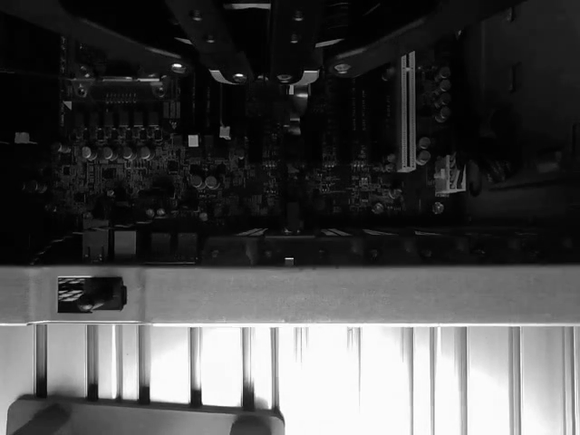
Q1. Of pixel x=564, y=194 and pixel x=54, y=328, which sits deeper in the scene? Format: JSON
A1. {"answer": "pixel x=54, y=328"}

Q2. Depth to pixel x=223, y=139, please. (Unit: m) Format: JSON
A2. {"answer_m": 0.244}

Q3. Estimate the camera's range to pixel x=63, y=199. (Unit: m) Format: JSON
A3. {"answer_m": 0.250}

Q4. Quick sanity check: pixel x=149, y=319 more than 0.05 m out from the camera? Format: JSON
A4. {"answer": true}

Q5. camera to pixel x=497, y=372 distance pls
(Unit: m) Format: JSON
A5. {"answer_m": 0.259}

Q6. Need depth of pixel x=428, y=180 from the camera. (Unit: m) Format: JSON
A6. {"answer_m": 0.245}

